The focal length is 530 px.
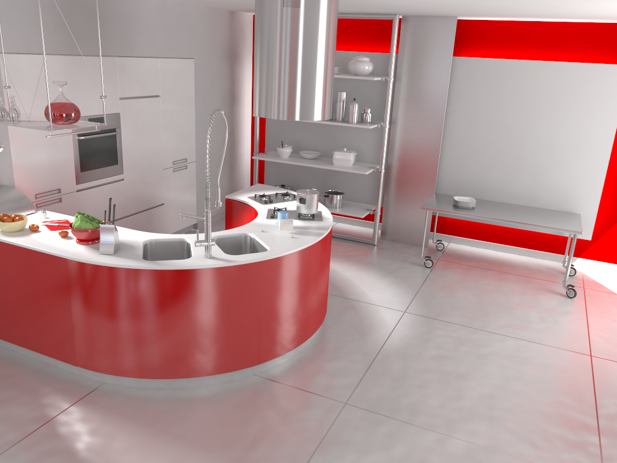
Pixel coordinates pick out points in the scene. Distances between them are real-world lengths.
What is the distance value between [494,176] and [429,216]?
854mm

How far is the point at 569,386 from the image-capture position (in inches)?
149

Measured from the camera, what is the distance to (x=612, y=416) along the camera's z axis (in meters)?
3.48

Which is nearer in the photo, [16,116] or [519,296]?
[16,116]

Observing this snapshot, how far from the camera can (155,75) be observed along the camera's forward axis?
5.48 metres

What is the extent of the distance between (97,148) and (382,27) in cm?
356

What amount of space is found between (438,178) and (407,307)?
200 centimetres

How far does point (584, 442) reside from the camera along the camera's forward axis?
127 inches

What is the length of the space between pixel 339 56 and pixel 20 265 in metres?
4.29

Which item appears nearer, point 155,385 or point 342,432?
point 342,432

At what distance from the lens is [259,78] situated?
13.5ft

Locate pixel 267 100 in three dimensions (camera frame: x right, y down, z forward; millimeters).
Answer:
(-313, -1002, 4106)

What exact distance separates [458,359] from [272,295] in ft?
5.14

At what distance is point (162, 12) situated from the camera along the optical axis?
5423 millimetres

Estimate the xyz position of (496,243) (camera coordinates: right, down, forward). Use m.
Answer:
(2.28, 0.14, 6.46)

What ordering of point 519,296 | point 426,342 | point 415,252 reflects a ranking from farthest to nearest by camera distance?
point 415,252, point 519,296, point 426,342

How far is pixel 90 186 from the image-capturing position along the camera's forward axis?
4955 millimetres

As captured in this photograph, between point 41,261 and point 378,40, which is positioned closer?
point 41,261

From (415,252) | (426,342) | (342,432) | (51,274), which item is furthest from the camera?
(415,252)

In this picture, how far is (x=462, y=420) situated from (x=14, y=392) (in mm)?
2849

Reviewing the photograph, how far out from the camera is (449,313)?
480 centimetres

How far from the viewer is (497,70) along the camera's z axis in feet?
18.6

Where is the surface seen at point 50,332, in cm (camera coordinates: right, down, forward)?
(-172, 67, 357)
